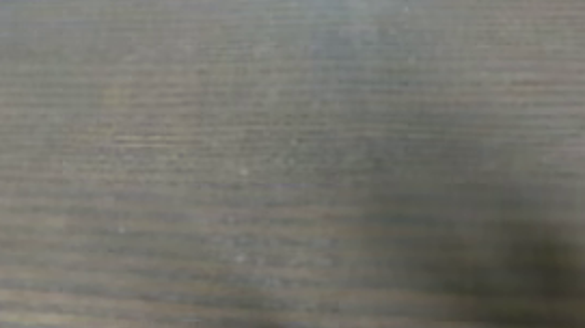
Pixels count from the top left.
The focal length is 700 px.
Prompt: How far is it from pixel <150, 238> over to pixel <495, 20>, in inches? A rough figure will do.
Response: about 6 in

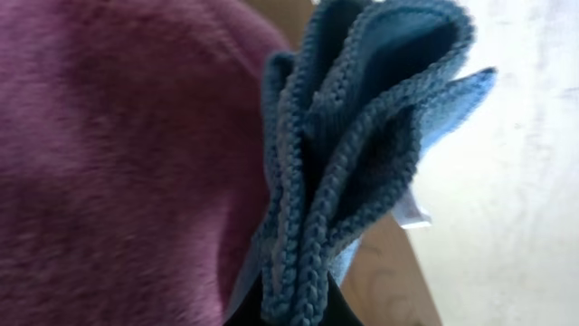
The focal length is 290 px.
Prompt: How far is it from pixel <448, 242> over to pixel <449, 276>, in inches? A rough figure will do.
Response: about 7 in

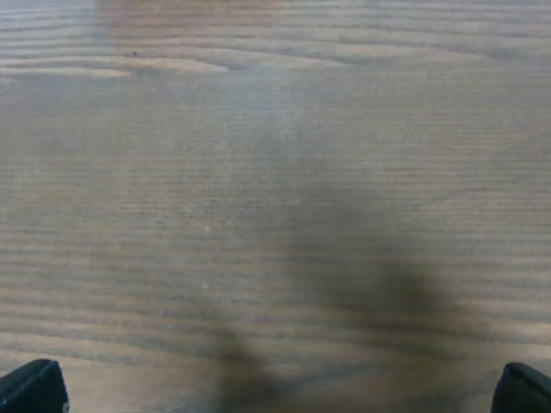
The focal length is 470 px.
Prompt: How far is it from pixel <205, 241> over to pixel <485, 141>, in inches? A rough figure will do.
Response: about 6 in

